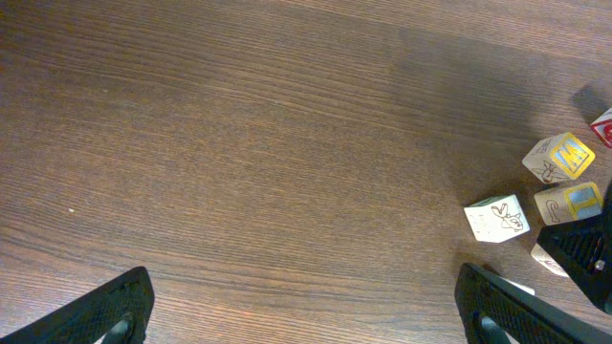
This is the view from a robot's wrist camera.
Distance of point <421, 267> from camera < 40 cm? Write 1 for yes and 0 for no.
1

